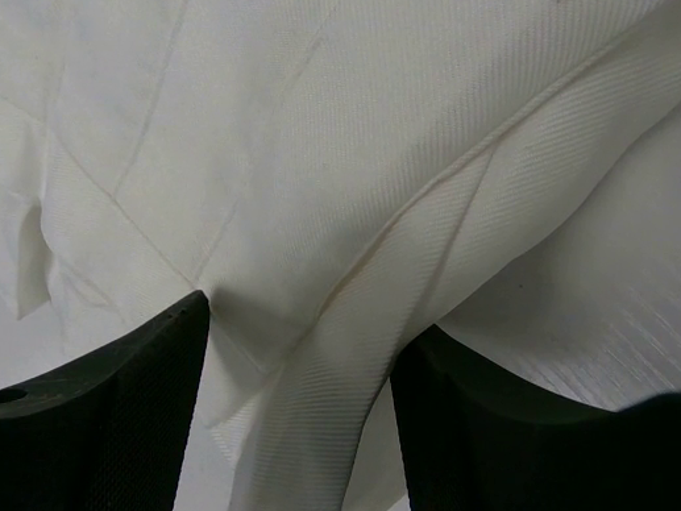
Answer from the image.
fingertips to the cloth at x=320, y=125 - 0.056 metres
